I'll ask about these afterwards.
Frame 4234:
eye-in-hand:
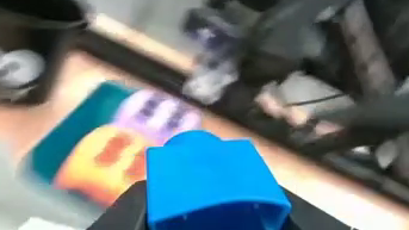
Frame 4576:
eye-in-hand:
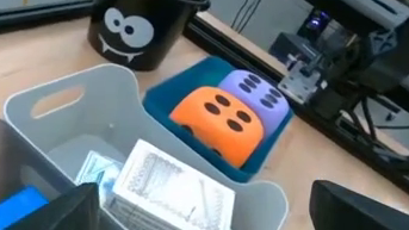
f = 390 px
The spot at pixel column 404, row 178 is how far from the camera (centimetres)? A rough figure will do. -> ~63 cm
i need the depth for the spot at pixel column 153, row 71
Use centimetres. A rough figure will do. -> ~53 cm
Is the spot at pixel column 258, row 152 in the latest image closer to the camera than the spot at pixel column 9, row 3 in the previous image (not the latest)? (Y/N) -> Y
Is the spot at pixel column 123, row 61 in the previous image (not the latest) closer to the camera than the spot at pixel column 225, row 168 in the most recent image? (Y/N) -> N
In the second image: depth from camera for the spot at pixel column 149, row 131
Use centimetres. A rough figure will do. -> ~35 cm
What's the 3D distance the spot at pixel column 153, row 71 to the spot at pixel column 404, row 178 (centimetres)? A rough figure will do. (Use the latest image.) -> ~42 cm
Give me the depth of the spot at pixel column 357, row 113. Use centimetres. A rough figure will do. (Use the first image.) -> ~23 cm
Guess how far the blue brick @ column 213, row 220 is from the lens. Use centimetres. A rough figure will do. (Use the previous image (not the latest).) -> ~9 cm
